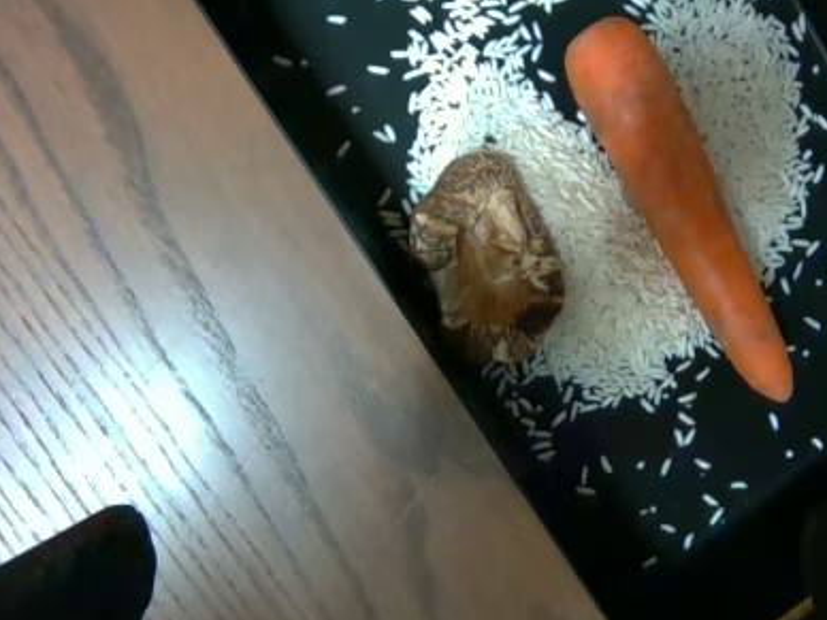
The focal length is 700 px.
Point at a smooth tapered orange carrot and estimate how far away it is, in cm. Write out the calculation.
Position in the image: (625, 88)
Edge pixels: (590, 28), (792, 385)
Size in pixels = sqrt((792 - 590)^2 + (385 - 28)^2) = 410 px
Actual size: about 13.4 cm
Depth = focal length * actual size / size in pixels = 700 * 13.4 / 410 = 22.9 cm
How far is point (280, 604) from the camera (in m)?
0.233
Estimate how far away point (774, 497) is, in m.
0.250
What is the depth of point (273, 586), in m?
0.232
